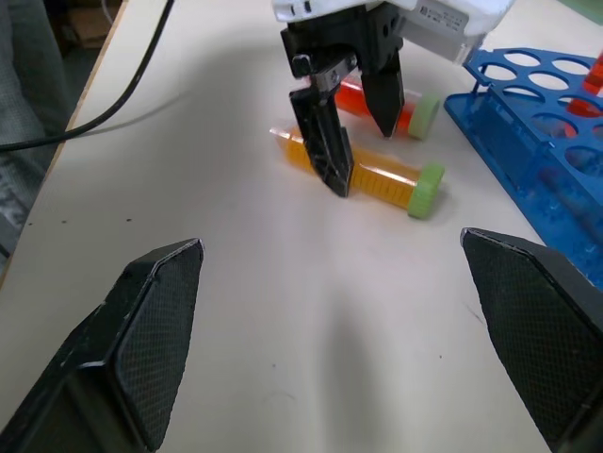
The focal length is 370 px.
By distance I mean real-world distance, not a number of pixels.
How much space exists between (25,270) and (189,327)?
0.160 m

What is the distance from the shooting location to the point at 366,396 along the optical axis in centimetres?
15.7

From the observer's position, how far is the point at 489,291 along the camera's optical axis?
0.288 feet

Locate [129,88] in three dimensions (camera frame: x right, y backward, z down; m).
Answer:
(-0.140, -0.305, -0.115)

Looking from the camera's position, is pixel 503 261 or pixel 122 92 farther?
pixel 122 92

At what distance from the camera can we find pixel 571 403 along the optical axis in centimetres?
6.2

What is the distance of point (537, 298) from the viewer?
7.0 cm

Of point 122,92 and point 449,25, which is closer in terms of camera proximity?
point 449,25

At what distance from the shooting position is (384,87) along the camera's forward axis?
24.4cm

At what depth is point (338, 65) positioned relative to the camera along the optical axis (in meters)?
0.192

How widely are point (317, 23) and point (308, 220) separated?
10.5 centimetres

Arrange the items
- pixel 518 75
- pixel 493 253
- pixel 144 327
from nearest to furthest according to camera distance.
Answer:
pixel 144 327 < pixel 493 253 < pixel 518 75

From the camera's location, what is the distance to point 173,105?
0.298 m

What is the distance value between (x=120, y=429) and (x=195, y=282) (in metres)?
0.039

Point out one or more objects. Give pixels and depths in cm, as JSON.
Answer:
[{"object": "red tube", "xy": [405, 120], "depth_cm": 27.2}, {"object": "yellow tube", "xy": [363, 170], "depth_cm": 22.9}]

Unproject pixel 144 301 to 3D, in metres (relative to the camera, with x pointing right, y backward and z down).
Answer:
(-0.027, -0.065, 0.013)

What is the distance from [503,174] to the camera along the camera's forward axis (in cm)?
25.0

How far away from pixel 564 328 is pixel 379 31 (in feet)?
0.544
